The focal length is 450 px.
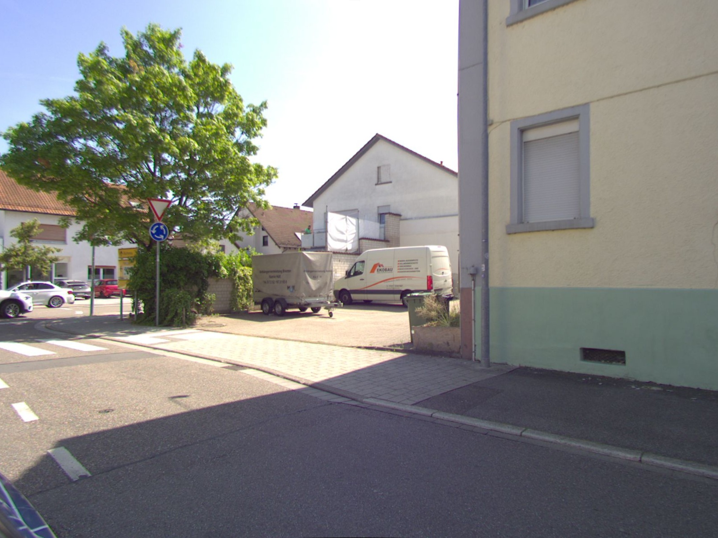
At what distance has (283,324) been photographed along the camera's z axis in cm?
1489

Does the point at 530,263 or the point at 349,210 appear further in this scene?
the point at 349,210

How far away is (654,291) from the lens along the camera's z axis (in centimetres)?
597

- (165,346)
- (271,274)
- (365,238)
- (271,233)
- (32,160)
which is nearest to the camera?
(165,346)

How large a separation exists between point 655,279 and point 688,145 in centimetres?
171

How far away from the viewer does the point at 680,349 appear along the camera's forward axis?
577cm

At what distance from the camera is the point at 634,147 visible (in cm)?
616

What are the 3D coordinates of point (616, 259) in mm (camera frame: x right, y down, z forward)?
(3611, -132, 6296)

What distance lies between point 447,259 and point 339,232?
21.4ft

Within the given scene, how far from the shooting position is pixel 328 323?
1474cm

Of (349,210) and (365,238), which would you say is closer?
(365,238)

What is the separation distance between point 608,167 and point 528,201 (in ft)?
4.11

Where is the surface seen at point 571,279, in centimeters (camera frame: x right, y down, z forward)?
(317, 16, 669)

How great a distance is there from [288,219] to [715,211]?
4991 centimetres

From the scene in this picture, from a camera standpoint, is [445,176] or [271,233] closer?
[445,176]

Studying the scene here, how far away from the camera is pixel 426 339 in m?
8.56

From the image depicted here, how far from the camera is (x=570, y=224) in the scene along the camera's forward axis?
6618 mm

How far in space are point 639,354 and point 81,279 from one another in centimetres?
4126

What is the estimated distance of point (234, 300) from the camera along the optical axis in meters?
18.0

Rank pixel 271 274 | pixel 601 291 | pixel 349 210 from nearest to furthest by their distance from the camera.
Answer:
pixel 601 291 < pixel 271 274 < pixel 349 210

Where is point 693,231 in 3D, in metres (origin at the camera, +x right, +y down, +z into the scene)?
(4.27, -0.47, 5.73)

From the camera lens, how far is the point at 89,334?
42.5 feet

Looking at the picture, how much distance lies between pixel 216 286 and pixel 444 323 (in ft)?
36.5
